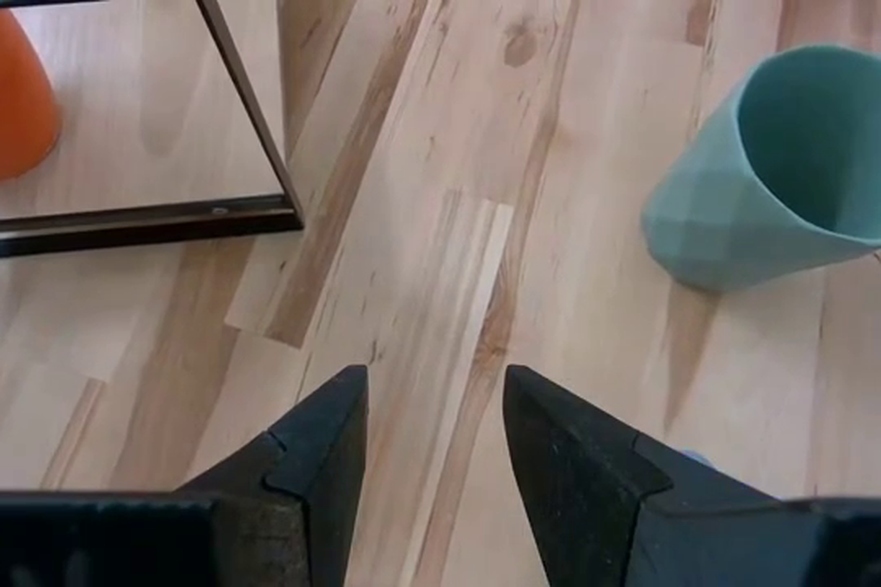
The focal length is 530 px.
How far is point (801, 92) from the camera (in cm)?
23.3
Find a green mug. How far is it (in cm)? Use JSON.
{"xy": [824, 186], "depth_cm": 25.6}
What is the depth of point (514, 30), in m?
0.334
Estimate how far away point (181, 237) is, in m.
0.290
